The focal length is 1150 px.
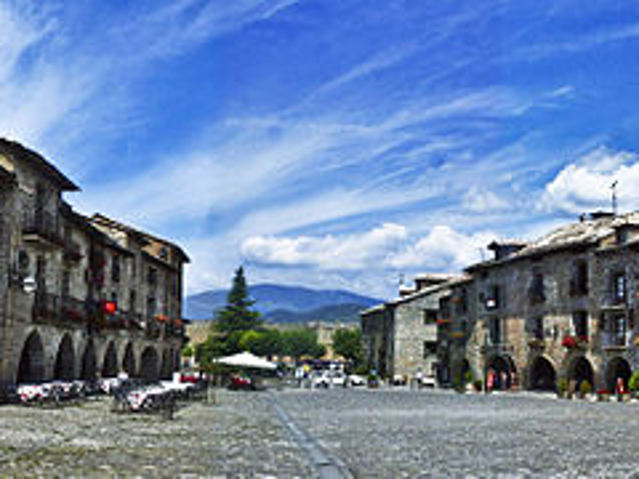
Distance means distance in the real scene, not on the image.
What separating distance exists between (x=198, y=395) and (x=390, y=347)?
41046 mm

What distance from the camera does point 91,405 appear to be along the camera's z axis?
31.0 metres

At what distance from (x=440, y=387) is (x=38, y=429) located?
5230 centimetres

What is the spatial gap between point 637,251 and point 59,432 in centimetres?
3827

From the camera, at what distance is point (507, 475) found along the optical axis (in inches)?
554

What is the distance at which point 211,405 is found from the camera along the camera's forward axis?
35080 millimetres

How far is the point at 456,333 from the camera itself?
6946 centimetres

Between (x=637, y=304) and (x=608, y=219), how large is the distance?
1151 cm

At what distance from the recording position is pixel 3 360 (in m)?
30.3

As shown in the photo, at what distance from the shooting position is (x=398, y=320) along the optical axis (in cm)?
7889

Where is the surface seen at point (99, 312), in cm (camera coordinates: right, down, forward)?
(-777, 260, 4024)

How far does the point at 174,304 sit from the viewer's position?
61.1 metres

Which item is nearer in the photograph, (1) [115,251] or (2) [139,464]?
(2) [139,464]

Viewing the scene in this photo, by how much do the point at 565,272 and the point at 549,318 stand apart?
2.61m

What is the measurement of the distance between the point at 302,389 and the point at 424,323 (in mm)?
18363

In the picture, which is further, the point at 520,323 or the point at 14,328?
the point at 520,323

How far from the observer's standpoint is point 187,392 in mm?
35491

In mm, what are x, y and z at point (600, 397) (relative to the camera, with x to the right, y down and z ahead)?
(11534, 6634, 50750)

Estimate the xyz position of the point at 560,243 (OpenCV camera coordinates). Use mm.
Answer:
(11587, 198, 59179)

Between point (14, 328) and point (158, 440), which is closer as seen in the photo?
point (158, 440)

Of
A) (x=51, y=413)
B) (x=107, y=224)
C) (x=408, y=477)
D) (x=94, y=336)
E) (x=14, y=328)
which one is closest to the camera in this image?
(x=408, y=477)

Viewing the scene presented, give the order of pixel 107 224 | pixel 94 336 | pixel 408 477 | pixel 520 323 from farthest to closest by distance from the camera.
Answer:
pixel 520 323 → pixel 107 224 → pixel 94 336 → pixel 408 477

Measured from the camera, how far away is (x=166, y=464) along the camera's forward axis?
14749mm
